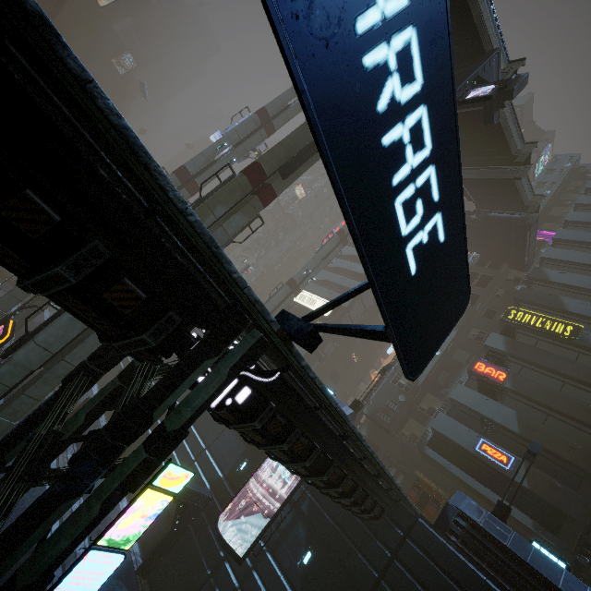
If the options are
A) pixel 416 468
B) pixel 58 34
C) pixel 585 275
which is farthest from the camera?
pixel 585 275

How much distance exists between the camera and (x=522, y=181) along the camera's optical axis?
24.8m

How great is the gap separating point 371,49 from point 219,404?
243 inches

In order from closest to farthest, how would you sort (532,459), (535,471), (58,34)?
1. (58,34)
2. (532,459)
3. (535,471)

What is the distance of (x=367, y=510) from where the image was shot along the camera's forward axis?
1208 cm

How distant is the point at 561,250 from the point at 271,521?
35.0m

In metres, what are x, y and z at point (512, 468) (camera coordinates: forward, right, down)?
(19.92, 14.60, 11.67)

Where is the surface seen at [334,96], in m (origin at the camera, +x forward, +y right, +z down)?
(2.31, 0.31, -1.56)

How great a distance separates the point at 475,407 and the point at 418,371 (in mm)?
23375

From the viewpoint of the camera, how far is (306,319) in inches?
186

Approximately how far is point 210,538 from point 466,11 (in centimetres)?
2966

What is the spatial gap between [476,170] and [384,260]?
27.7 metres

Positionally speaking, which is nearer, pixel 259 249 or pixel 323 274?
pixel 323 274

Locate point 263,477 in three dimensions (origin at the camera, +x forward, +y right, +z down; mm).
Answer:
(17172, -1851, 10598)

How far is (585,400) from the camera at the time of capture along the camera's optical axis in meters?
21.1

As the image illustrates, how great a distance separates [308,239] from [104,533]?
6736 centimetres

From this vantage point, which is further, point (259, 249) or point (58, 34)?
point (259, 249)

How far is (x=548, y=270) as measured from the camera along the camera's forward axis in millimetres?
28562

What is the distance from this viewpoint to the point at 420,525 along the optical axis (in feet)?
41.7

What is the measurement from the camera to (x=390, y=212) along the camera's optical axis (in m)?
3.19

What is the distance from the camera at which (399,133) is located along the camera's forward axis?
291cm

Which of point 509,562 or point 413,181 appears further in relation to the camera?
point 509,562

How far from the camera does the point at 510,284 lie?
107 feet
